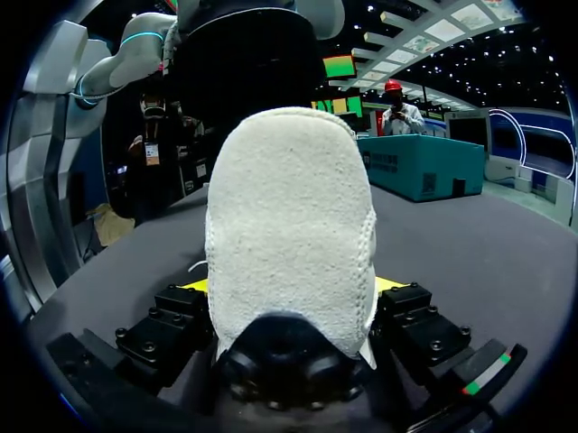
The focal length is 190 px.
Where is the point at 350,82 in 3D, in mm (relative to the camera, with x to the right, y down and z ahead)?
(2198, -4769, 5945)

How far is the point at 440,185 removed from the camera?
0.33 metres

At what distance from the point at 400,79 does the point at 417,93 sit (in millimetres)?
920

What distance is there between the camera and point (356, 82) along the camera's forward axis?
5904mm

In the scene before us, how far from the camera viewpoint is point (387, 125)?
174.3 centimetres

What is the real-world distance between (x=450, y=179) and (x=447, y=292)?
347mm

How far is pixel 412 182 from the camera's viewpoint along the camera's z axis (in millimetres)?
349

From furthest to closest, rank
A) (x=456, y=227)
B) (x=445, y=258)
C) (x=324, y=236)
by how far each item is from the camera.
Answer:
(x=456, y=227) > (x=445, y=258) > (x=324, y=236)

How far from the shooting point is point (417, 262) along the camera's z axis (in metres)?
0.16

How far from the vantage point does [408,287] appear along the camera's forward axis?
0.243ft

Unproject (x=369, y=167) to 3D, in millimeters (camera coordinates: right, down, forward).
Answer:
(239, -125, 555)

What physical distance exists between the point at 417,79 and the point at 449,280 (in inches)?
336.93

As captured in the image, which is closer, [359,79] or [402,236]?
[402,236]

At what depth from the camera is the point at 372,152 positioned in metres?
0.52

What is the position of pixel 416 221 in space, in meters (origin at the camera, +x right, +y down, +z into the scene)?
(0.196, 0.022, 0.258)

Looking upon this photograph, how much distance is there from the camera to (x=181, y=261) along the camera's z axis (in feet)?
0.66

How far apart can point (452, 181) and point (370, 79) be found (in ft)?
25.32

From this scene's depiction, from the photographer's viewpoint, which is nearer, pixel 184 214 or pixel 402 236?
pixel 402 236

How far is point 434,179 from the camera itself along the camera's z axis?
0.33m

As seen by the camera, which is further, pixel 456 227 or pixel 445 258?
pixel 456 227

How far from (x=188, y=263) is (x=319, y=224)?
206mm

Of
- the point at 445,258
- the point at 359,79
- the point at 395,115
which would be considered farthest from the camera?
the point at 359,79

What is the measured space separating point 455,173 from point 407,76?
8091 mm
